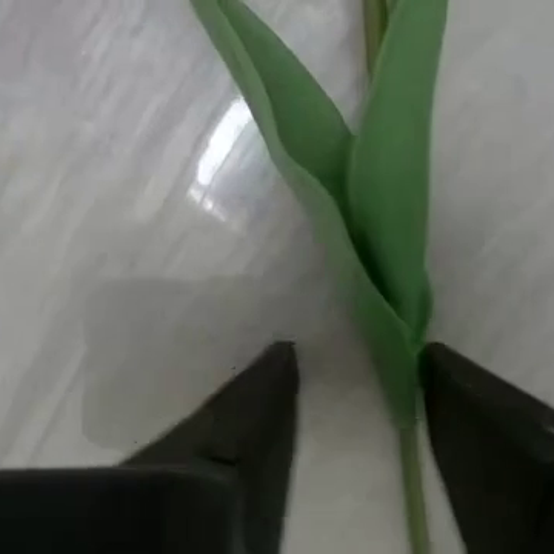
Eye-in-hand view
Question: In its own camera frame, must the tool tip rise or drop to point straight at the leaf @ [390, 156]?
A: up
B: down
Answer: A: up

Question: How far left/right, up/down and in/out from the fingertips is the green stem @ [407, 433]?
Answer: 1 centimetre to the right; 1 centimetre down; 1 centimetre back

